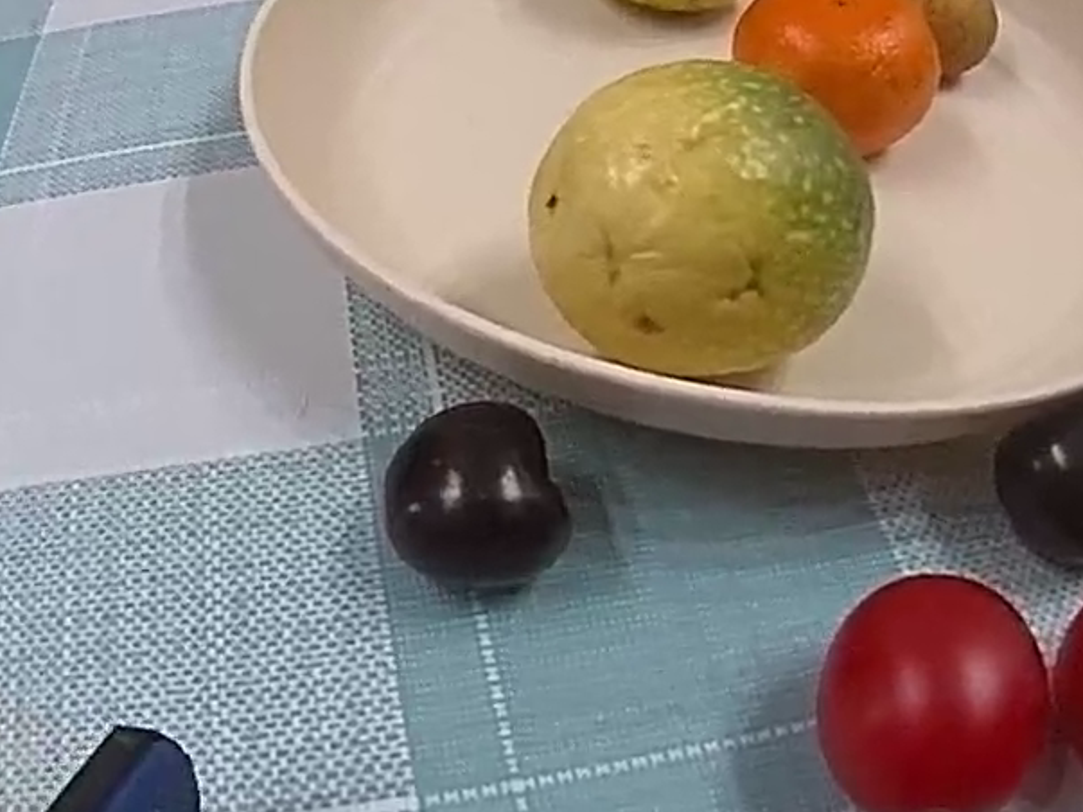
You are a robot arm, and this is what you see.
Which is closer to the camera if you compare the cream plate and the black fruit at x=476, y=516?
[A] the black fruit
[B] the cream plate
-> [A] the black fruit
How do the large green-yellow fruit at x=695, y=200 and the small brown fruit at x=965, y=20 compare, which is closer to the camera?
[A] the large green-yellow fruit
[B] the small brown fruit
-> [A] the large green-yellow fruit
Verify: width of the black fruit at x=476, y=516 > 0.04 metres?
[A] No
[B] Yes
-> [A] No
